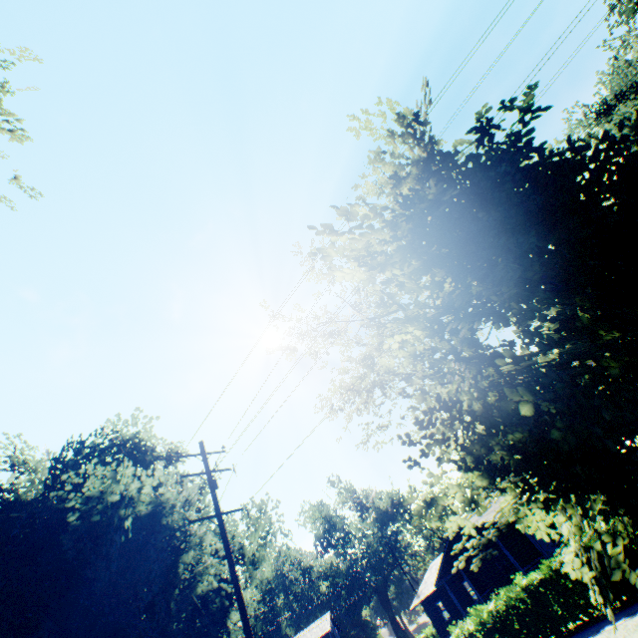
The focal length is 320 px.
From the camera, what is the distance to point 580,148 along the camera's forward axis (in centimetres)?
232

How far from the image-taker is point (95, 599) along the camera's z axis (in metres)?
16.6

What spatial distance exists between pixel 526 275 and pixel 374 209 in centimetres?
136

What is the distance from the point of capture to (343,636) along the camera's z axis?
73.8 meters

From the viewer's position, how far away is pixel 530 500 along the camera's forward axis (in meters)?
2.46

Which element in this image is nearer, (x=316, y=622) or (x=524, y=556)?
(x=524, y=556)

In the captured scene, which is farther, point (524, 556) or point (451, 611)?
point (451, 611)

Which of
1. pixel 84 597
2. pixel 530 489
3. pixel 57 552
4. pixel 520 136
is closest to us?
pixel 530 489

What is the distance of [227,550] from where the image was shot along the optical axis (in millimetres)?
10500

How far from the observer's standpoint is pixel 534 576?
15.0m

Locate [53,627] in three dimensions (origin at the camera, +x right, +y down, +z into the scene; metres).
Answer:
(-12.58, 14.61, 15.11)

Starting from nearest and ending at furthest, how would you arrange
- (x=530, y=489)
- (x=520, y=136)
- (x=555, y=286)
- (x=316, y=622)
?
(x=530, y=489), (x=520, y=136), (x=555, y=286), (x=316, y=622)

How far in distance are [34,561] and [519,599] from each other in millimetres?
23907

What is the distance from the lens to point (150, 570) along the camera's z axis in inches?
726

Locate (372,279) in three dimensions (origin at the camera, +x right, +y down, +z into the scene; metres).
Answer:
(0.51, -0.38, 3.05)

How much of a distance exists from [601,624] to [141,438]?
107 feet

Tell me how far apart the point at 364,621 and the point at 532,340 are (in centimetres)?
10783

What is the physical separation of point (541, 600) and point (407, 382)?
1888 cm

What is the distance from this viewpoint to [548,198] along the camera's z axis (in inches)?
86.9

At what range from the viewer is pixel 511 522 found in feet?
87.5

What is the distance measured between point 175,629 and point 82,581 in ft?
20.3

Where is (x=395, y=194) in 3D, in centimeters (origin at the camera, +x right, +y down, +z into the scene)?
(88, -143, 368)

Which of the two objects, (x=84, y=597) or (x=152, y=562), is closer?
(x=84, y=597)
